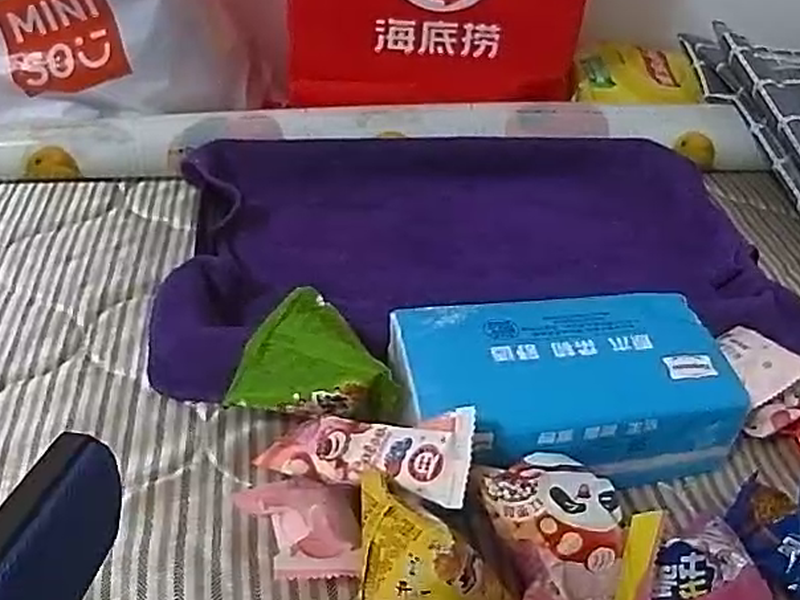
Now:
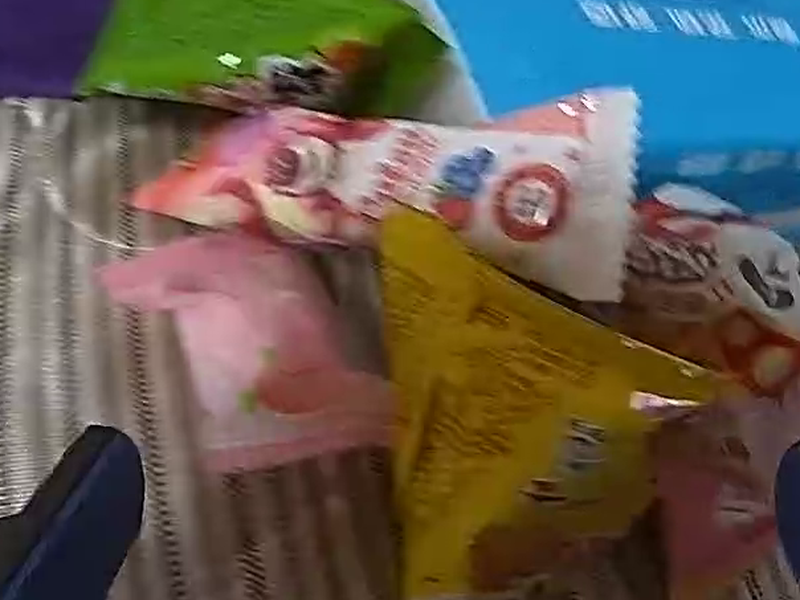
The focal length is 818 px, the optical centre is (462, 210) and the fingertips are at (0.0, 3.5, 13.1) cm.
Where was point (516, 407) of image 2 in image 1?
[394, 551]
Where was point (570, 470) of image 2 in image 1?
[410, 576]
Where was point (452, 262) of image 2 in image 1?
[382, 491]
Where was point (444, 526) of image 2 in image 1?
out of view
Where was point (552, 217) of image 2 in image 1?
[434, 470]
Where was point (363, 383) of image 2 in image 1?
[349, 547]
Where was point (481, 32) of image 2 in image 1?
[424, 373]
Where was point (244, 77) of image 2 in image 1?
[305, 400]
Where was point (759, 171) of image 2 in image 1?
[600, 437]
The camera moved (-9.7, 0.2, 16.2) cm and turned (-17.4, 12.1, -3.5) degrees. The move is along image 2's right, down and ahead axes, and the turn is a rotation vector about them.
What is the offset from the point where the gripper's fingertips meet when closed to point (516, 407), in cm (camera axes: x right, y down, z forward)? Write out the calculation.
Match in image 1: (394, 551)
Lens distortion: noticeable, but triangulation still works here
Without the rotation = (394, 551) rotated by (17.4, -12.1, 3.5) degrees = (212, 283)
Disparity in x = 212 − 516 = -304 px
Pixels from centre = 212 − 462 = -250 px
Depth = (focal length × move right − pixels from centre × move ahead) ÷ disparity = (818 × (-9.7) − (-250) × 16.2) ÷ (-304) = (-7934.6 − (-4050)) ÷ (-304) = -3884.6 ÷ (-304) = 12.8 cm
Right of the camera = (x − centre x) × depth ÷ focal length = (516 − 462) × 12.8 ÷ 818 = 0.8 cm
Down from the camera = (y − centre y) × depth ÷ focal length = (407 − 210) × 12.8 ÷ 818 = 3.1 cm
Offset = (right, down, depth) − fingertips = (0.8, 3.1, 12.8) − (0.0, 3.5, 13.1) = (0.8, -0.4, -0.3) cm
Between the fingers? yes
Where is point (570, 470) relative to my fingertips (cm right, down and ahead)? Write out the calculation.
Match in image 1: (410, 576)
Lens distortion: noticeable, but triangulation still works here
Without the rotation = (410, 576) rotated by (17.4, -12.1, 3.5) degrees = (228, 305)
Disparity in x = 228 − 570 = -342 px
Pixels from centre = 228 − 462 = -234 px
Depth = (focal length × move right − pixels from centre × move ahead) ÷ disparity = (818 × (-9.7) − (-234) × 16.2) ÷ (-342) = (-7934.6 − (-3790.8)) ÷ (-342) = -4143.8 ÷ (-342) = 12.1 cm
Right of the camera ≈ 1.7 cm
Down from the camera ≈ 4.0 cm
Offset = (right, down, depth) − fingertips = (1.7, 4.0, 12.1) − (0.0, 3.5, 13.1) = (1.7, 0.5, -1.0) cm
Between the fingers? yes
